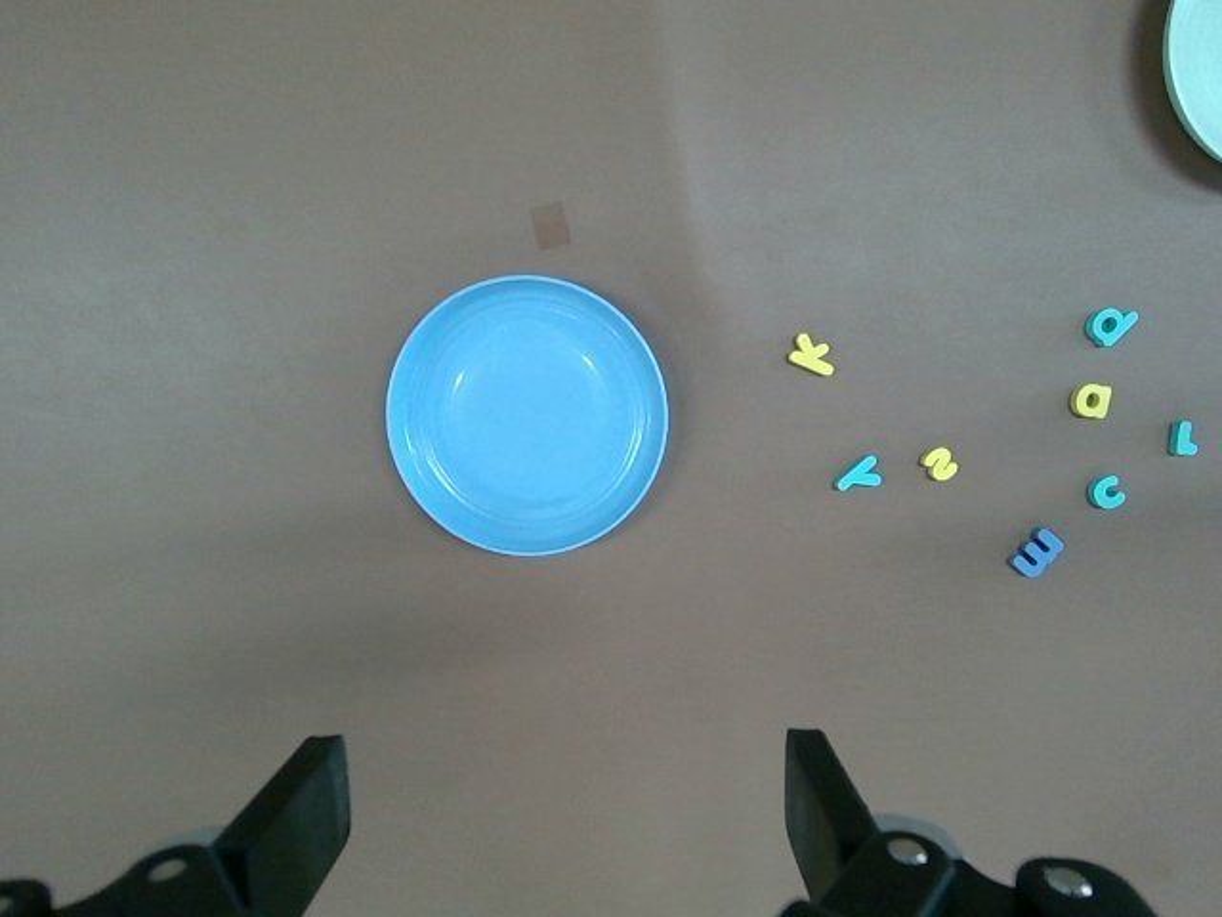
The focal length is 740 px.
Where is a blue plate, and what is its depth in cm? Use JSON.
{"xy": [529, 413], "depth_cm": 53.6}
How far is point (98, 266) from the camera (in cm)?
52.0
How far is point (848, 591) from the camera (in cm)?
56.7
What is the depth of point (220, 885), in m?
0.10
